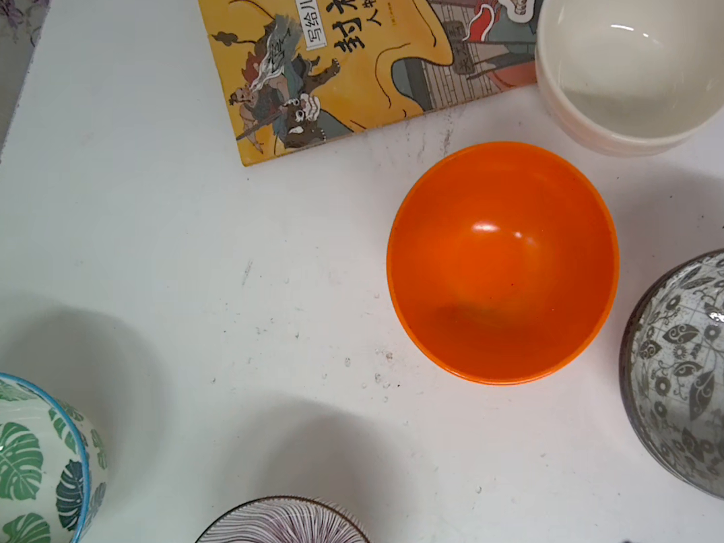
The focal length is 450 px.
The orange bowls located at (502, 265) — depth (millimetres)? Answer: Approximately 263 millimetres
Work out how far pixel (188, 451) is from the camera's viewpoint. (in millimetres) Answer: Approximately 312 millimetres
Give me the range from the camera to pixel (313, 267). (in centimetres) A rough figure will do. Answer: Approximately 31 centimetres
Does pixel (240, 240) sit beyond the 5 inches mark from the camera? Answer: Yes
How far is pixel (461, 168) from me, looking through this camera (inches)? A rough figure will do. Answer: Approximately 9 inches
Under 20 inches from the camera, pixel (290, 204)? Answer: Yes
